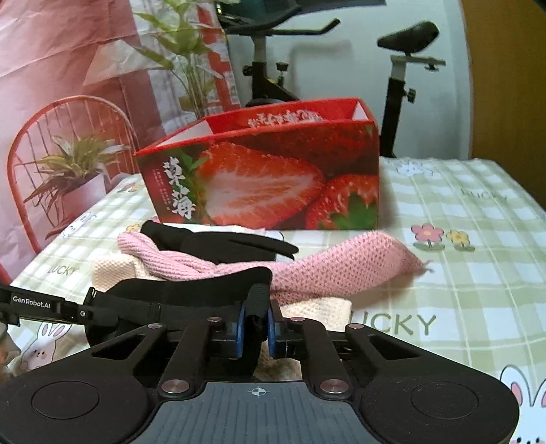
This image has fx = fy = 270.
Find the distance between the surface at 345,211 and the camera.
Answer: Depth: 30.3 cm.
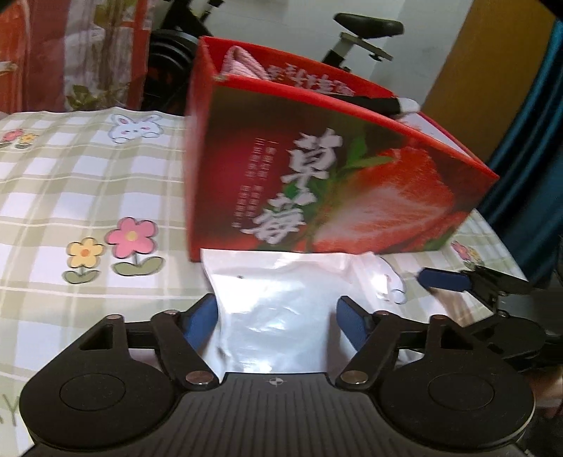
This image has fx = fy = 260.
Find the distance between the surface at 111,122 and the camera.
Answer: Depth: 28.2 cm.
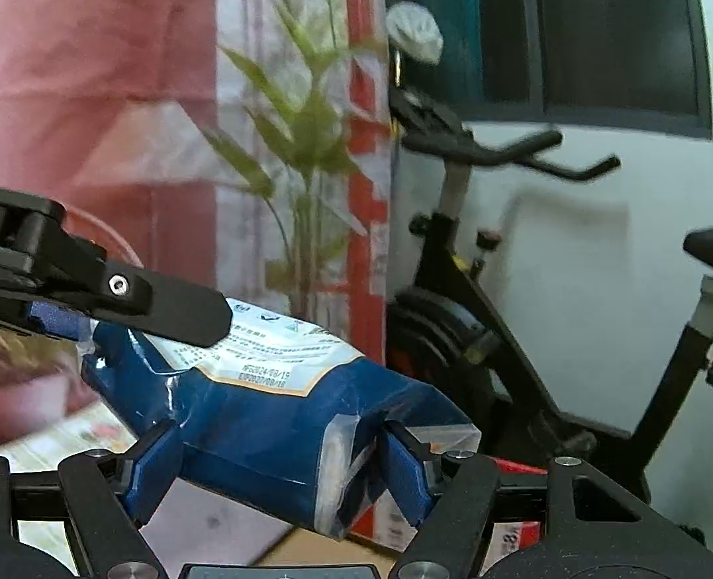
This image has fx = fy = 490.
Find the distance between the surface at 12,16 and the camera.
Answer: Depth: 45.4 cm.
